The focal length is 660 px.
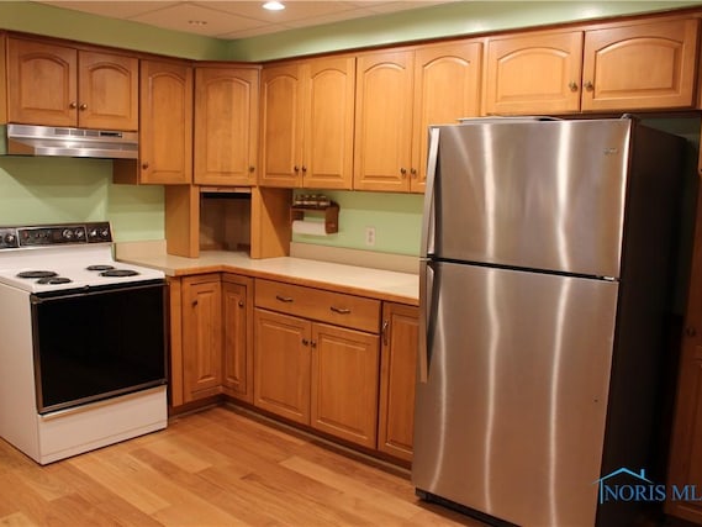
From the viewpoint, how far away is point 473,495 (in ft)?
8.90

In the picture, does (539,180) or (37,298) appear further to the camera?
(37,298)

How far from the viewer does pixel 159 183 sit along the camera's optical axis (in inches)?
155

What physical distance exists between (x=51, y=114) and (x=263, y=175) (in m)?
1.25

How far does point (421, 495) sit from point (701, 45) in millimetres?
2184

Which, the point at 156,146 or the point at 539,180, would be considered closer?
the point at 539,180

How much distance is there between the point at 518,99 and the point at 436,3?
27.2 inches

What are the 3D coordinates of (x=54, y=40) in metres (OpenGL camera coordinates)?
(-1.56, 1.18, -3.42)

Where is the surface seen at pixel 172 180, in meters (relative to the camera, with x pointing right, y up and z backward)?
(-1.09, 0.50, -3.97)

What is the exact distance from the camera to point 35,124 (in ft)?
11.0

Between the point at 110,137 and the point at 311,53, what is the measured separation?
1237 millimetres

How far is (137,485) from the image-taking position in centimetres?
302

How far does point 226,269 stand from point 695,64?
2555 mm

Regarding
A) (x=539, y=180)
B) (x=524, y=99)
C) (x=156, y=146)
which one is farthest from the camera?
(x=156, y=146)

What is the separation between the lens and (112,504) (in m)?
2.84

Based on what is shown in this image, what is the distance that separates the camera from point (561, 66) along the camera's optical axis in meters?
2.85

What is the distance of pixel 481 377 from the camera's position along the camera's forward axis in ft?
8.60

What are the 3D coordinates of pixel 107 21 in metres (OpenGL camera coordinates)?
(-1.37, 1.37, -3.67)

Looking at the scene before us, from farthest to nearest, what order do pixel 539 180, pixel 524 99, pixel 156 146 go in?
pixel 156 146
pixel 524 99
pixel 539 180

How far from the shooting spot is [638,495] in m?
2.72

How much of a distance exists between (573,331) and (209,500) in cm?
173

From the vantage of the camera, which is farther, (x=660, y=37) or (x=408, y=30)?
(x=408, y=30)

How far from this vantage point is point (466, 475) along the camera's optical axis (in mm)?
2721
